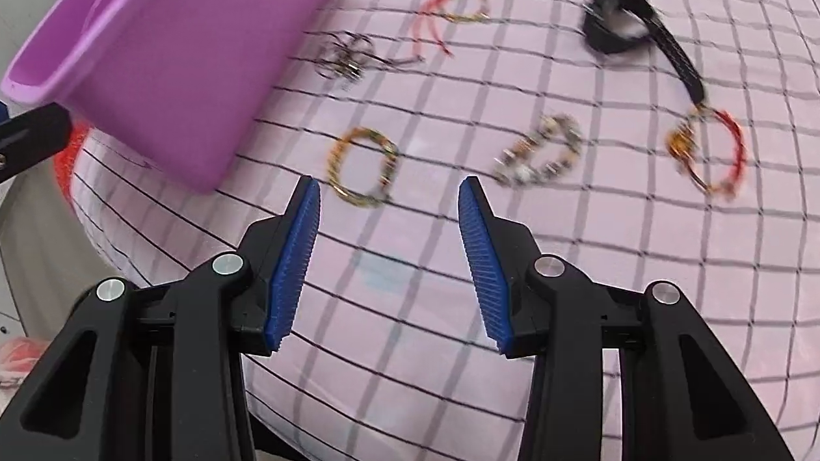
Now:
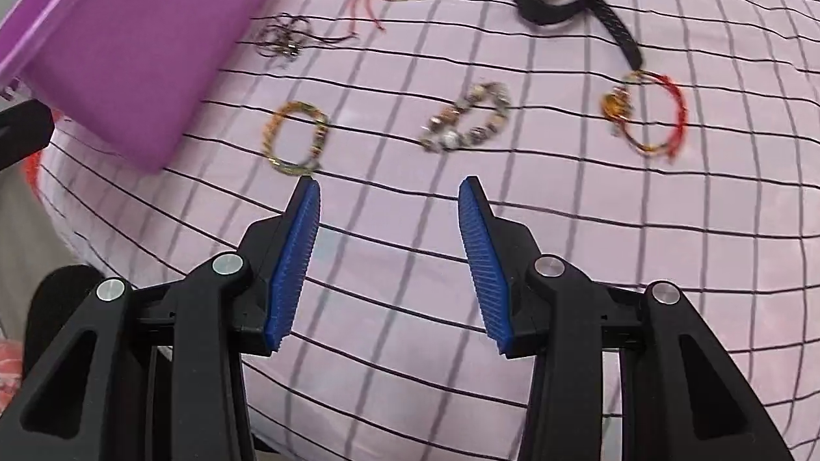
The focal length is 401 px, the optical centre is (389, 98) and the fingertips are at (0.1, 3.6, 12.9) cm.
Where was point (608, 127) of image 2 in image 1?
[674, 163]
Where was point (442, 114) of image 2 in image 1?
[515, 147]
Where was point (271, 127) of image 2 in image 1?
[335, 154]
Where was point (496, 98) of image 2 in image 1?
[568, 131]
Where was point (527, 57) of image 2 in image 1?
[595, 89]
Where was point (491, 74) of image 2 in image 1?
[562, 106]
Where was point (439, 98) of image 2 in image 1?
[512, 130]
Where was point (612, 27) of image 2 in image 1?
[677, 61]
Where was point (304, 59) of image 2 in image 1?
[366, 81]
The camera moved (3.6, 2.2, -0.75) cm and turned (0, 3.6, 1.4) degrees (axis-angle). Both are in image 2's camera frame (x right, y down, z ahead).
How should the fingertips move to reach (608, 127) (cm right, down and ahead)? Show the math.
Match in image 1: (674, 163)
Lens distortion: too large to triangulate
Depth by eye ≈ 24.8 cm
Right of the camera ≈ 15.2 cm
Down from the camera ≈ 2.0 cm
From the fingertips = (right, down, depth) - fingertips = (15.2, 2.0, 24.8) - (0.1, 3.6, 12.9) = (15.1, -1.6, 11.9) cm
Between the fingers? no
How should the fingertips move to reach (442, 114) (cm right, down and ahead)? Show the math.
Match in image 1: (515, 147)
Lens distortion: too large to triangulate
Depth by eye ≈ 29.3 cm
Right of the camera = (x - centre x) * depth / focal length = (442 - 389) * 29.3 / 401 = 3.9 cm
Down from the camera = (y - centre y) * depth / focal length = (114 - 98) * 29.3 / 401 = 1.2 cm
From the fingertips = (right, down, depth) - fingertips = (3.9, 1.2, 29.3) - (0.1, 3.6, 12.9) = (3.8, -2.4, 16.4) cm
Between the fingers? no
